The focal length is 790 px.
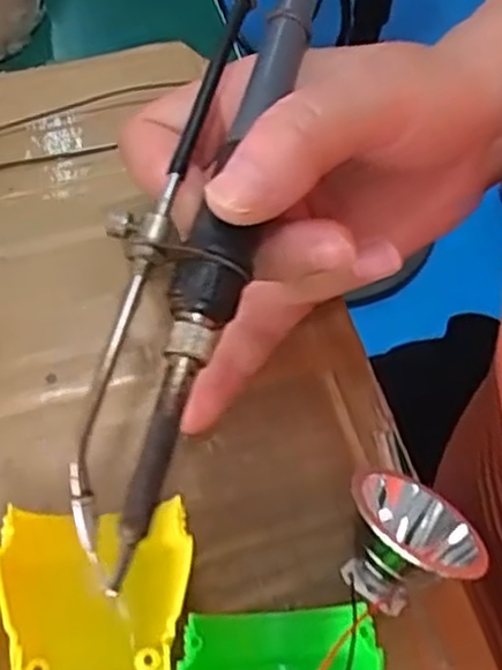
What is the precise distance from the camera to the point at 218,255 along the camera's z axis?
8.26 inches

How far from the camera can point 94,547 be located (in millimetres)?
193

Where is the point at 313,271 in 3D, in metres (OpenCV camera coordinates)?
(0.018, -0.019, 0.227)

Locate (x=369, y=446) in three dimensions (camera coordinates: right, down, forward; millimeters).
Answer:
(41, 37, 278)

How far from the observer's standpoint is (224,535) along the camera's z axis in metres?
0.261

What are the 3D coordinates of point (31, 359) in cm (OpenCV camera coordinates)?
(-7.6, 0.8, 28.3)

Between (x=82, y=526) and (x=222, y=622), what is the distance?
0.068 metres

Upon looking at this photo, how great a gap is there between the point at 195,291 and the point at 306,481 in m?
0.091

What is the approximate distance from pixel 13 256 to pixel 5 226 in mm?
13

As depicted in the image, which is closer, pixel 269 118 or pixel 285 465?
pixel 269 118

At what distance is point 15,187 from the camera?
31.4 centimetres

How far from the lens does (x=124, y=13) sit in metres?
0.472

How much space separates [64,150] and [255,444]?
14.6 cm

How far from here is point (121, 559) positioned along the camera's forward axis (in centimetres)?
19.3

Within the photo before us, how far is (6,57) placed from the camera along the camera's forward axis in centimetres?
35.2

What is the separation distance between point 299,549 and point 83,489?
90mm

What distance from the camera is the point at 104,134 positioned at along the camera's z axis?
0.327 m

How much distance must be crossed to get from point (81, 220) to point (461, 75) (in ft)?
0.501

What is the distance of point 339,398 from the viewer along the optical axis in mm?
285
